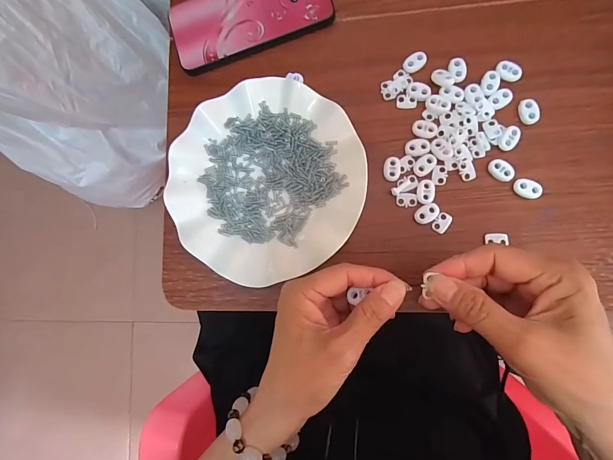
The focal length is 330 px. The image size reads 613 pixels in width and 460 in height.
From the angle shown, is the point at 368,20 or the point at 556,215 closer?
the point at 556,215

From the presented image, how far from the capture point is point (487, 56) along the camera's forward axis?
30.7 centimetres

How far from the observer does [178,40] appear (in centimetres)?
34.3

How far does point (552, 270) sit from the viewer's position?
0.628 ft

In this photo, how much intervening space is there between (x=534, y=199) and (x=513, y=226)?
0.097 ft

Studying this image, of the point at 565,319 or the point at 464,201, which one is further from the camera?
the point at 464,201

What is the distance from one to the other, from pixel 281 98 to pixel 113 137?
42.7 centimetres

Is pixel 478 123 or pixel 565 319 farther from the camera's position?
pixel 478 123

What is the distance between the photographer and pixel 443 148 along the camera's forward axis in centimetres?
30.2

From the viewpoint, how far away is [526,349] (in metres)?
0.18

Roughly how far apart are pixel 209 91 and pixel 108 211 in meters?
1.58

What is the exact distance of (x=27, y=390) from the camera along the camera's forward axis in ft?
4.27

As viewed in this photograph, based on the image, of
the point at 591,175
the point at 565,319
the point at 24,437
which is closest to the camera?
the point at 565,319

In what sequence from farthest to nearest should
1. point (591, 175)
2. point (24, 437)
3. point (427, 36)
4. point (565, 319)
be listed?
point (24, 437) > point (427, 36) > point (591, 175) > point (565, 319)

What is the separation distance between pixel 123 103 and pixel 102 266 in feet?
4.29

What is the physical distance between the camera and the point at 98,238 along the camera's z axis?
5.298 ft

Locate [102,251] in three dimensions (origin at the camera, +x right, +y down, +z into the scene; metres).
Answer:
(-1.023, 0.109, 1.650)

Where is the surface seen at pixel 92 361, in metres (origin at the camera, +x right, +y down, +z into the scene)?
(-0.999, 0.614, 1.539)

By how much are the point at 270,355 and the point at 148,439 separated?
25.4 cm

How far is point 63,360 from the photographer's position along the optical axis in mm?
1443

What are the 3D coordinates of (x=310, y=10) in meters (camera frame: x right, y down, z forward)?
(0.003, -0.218, 0.327)

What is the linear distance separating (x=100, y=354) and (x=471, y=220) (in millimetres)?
1808

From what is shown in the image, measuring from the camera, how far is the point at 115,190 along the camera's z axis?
0.65m
